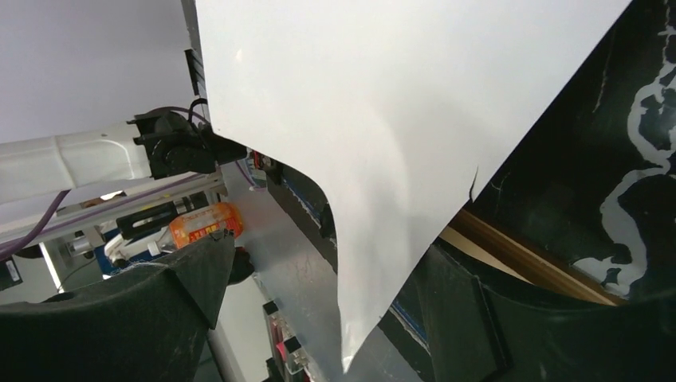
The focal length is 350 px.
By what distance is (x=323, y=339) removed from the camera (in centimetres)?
55.9

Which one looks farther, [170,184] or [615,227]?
[170,184]

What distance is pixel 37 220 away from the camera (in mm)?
674

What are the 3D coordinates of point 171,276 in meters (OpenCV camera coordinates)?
(-0.045, 0.022, 0.092)

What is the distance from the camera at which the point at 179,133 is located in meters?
0.43

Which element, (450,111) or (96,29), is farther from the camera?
(96,29)

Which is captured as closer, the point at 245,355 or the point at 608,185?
the point at 608,185

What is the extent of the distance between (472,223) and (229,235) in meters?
0.13

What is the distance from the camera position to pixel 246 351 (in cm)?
217.7

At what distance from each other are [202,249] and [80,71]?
681mm

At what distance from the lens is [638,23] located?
0.11 m

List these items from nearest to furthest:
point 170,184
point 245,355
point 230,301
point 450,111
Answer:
1. point 450,111
2. point 170,184
3. point 245,355
4. point 230,301

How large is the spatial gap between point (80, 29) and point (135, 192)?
0.33 m

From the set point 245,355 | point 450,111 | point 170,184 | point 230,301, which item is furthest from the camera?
point 230,301

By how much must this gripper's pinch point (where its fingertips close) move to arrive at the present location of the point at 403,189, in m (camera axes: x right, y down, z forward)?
(0.041, -0.020, 0.029)

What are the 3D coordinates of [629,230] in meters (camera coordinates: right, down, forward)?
(0.115, 0.014, 0.135)

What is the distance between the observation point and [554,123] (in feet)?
0.48

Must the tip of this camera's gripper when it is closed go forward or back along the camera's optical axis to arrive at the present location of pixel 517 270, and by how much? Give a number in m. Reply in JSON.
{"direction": "forward", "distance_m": 0.020}

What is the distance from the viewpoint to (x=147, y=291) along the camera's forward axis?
0.262 ft

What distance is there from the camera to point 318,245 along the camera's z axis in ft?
1.41

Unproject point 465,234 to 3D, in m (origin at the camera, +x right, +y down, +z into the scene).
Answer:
(0.071, 0.022, 0.193)

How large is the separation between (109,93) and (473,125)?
0.72 meters

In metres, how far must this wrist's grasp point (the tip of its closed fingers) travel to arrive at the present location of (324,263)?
0.29

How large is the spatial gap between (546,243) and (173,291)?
164mm

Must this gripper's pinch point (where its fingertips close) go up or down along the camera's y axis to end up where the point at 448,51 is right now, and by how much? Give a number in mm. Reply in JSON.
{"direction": "up", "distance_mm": 79}

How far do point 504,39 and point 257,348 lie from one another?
2382mm

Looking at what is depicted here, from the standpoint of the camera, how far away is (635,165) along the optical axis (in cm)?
12.7
